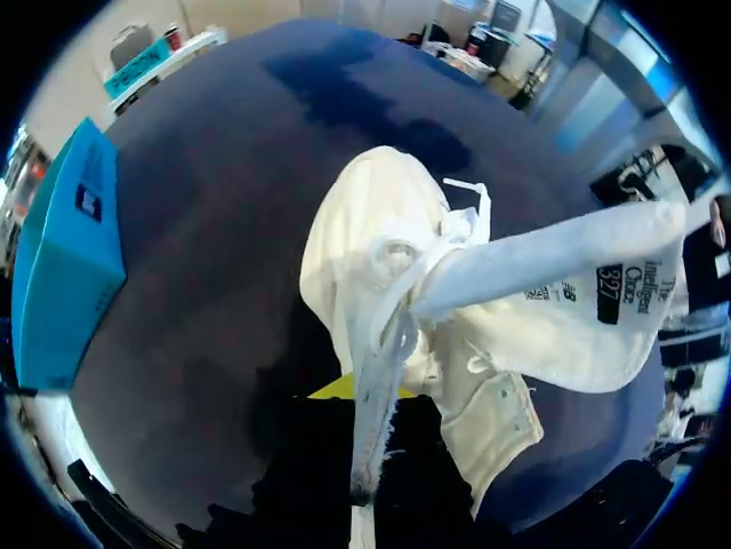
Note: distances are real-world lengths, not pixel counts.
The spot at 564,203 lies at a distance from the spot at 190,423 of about 52.9 cm.
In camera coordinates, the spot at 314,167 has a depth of 22.8 cm.
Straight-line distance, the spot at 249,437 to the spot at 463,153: 37.4 cm.
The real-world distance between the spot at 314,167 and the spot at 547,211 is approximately 29.0 cm.
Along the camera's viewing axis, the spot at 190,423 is 15.8 cm out.
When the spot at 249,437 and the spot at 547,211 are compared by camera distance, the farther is the spot at 547,211.
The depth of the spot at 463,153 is 24.6 cm.
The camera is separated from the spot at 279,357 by 18.2 cm.
